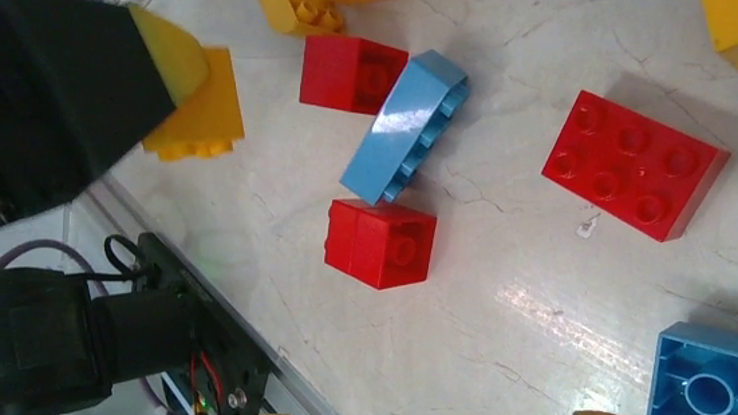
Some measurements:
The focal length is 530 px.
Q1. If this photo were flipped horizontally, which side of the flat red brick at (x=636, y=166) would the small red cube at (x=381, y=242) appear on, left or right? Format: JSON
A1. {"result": "right"}

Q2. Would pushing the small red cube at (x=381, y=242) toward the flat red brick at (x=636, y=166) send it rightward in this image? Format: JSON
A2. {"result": "yes"}

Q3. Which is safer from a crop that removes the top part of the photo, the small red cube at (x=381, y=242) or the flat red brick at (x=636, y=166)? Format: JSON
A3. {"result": "the small red cube"}

